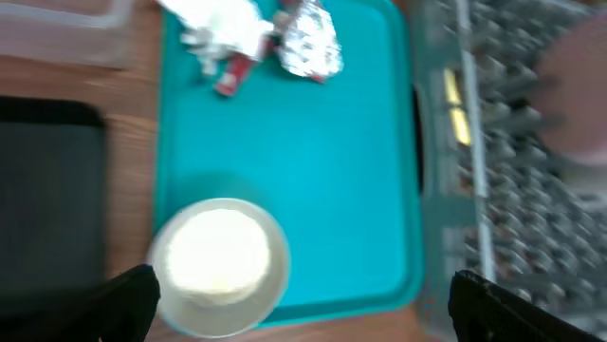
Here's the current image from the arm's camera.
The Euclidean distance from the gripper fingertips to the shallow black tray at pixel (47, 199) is twenty-nine centimetres.
